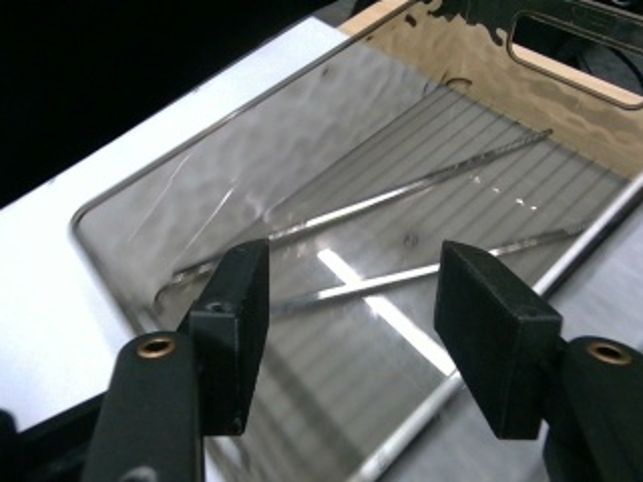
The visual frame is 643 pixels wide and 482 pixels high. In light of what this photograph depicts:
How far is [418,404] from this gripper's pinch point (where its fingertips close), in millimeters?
112

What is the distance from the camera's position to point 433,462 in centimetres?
18.3

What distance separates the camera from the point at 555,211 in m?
0.239

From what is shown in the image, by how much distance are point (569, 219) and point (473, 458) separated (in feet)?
0.441

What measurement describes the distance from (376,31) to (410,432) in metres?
0.201

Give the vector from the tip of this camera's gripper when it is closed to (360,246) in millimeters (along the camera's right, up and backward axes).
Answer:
(15, 4, -131)

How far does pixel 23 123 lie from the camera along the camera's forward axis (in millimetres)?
404

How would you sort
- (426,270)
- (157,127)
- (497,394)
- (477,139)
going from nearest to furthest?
(497,394), (426,270), (477,139), (157,127)

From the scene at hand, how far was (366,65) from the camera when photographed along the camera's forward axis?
244mm

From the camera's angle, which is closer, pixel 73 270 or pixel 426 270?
pixel 426 270

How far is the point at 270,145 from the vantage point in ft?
0.762

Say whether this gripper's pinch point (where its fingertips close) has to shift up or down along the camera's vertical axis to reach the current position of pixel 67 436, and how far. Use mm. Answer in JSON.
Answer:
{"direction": "down", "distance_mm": 22}

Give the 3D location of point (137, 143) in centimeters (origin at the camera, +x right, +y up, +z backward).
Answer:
(-13.3, 7.1, -31.2)

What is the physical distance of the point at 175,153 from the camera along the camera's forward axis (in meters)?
0.196

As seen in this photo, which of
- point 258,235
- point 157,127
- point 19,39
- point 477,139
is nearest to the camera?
point 258,235

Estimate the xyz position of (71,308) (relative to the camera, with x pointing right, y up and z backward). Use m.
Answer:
(-0.143, -0.038, -0.245)

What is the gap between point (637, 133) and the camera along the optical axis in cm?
23.7

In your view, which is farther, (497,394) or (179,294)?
(179,294)

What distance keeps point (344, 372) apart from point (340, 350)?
11 millimetres

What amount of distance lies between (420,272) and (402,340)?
3.9 cm

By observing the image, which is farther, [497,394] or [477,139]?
[477,139]

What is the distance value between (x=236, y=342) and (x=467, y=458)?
153 millimetres

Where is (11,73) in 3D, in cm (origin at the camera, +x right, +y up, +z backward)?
(-27.7, 15.0, -38.0)

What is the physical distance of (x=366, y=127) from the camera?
0.280 m

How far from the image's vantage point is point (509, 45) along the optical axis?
0.877ft

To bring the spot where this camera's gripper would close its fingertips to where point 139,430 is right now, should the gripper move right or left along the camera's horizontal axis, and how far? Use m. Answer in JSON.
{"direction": "left", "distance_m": 0.028}
